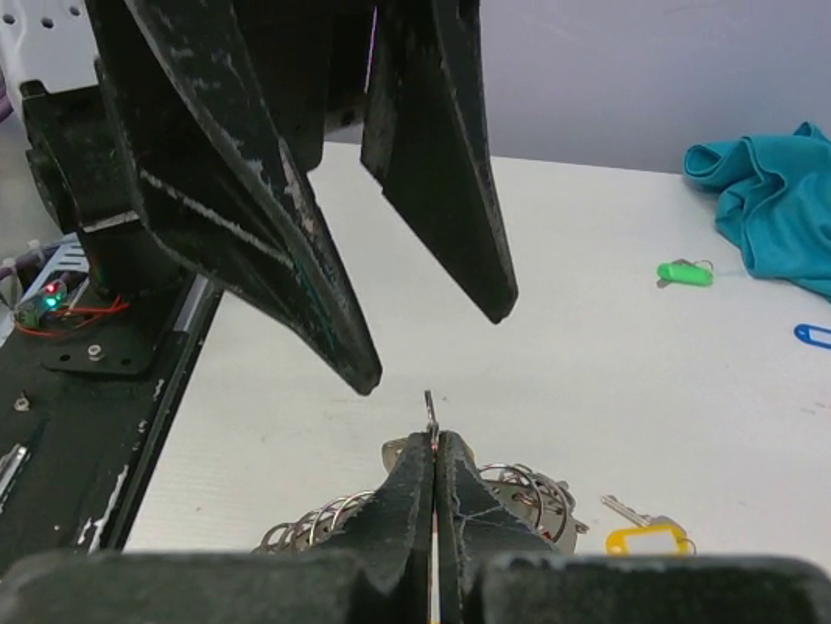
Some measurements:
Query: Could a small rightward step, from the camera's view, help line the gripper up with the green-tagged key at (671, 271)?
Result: Yes
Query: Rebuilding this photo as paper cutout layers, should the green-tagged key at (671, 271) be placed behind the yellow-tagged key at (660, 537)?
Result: Yes
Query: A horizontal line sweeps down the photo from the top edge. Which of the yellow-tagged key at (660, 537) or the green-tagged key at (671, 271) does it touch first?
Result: The green-tagged key
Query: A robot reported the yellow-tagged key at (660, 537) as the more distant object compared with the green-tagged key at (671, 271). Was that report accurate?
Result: No
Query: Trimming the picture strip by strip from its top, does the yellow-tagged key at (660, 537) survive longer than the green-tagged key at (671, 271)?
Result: Yes
